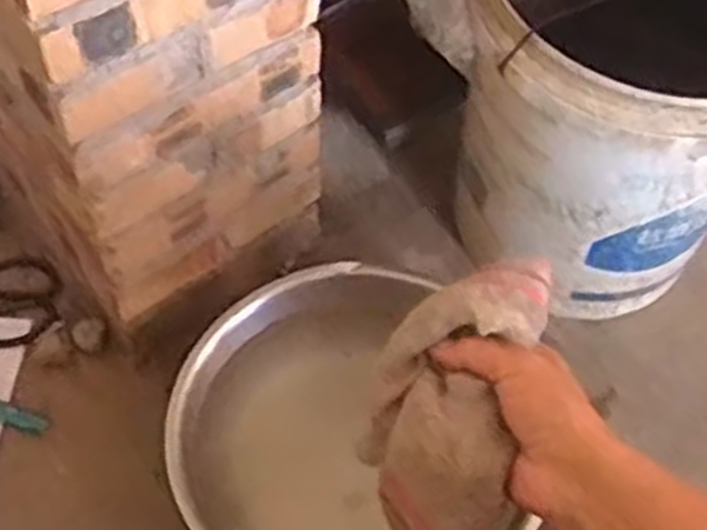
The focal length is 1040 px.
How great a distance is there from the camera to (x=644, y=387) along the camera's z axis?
101.4 cm

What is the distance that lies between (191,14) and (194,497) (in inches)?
15.20

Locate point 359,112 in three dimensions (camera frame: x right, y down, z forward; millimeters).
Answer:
(8, -166, 1110)

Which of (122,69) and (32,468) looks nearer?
(122,69)

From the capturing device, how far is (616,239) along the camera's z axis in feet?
3.078

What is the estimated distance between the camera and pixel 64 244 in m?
0.974

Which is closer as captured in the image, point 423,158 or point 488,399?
point 488,399

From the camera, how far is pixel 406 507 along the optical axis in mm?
533

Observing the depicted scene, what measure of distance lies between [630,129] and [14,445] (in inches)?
23.80

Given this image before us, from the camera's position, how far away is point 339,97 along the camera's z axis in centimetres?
111.0

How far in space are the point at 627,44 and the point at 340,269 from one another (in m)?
0.377

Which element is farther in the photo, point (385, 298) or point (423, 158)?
point (423, 158)

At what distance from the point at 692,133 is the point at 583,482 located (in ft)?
1.224

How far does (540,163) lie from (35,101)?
41.7 cm

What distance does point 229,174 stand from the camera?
2.999 feet

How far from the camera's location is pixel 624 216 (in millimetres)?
900

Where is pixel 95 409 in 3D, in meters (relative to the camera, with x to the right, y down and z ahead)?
(-0.233, 0.129, 0.973)

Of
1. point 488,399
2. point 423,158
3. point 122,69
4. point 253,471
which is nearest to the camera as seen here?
point 488,399

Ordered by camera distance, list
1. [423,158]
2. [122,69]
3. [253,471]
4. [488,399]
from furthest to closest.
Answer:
[423,158] → [253,471] → [122,69] → [488,399]

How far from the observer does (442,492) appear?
51.7 cm

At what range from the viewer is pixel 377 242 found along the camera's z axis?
1.124 meters

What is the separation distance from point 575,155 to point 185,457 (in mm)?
405

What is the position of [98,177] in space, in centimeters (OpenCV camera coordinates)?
(-19.4, -6.9, 80.0)
